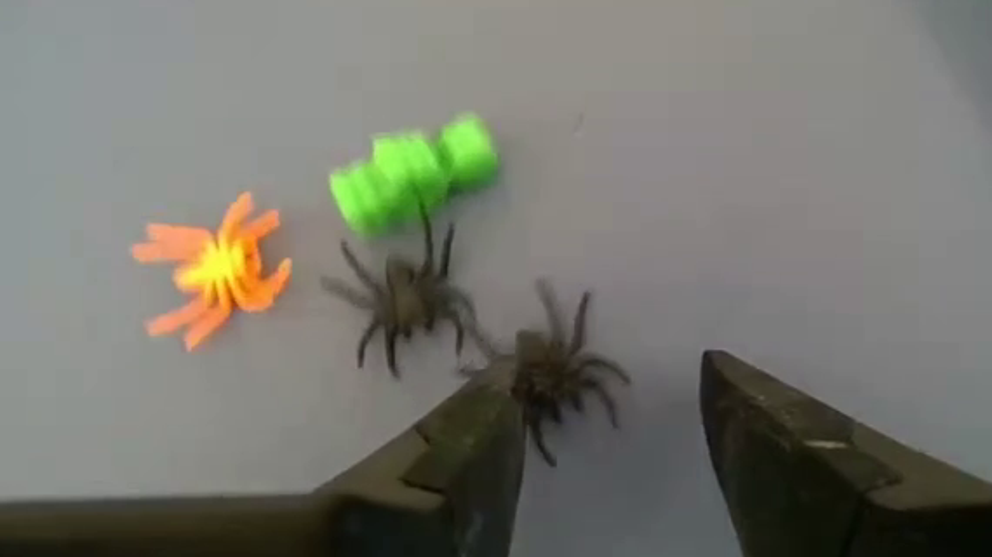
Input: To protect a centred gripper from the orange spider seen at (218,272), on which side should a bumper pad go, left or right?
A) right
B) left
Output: B
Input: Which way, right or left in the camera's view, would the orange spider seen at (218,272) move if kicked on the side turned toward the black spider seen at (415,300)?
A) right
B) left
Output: B
